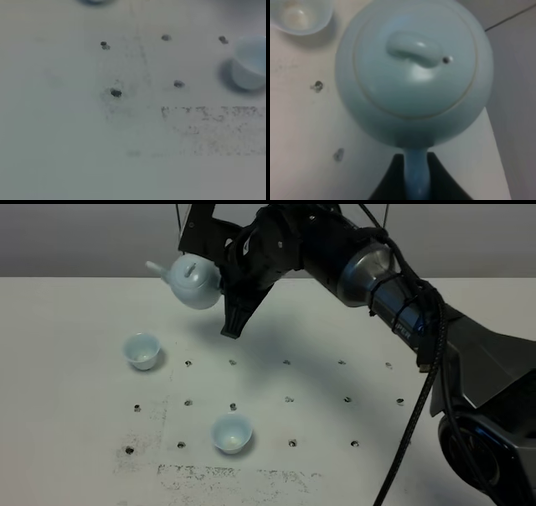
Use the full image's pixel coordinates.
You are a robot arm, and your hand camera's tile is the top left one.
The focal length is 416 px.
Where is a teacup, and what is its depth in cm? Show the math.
Position in the image: (256, 60)
Opposite edges: (258, 36), (258, 89)
Size in the image = 89 - 36 = 53 px
True size ≈ 5.1 cm
Distance from the camera = focal length × true size / size in the image = 416 × 5.1 / 53 = 40.0 cm
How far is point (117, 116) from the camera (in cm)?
37.4
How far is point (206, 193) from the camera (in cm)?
33.8
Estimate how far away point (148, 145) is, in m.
0.359
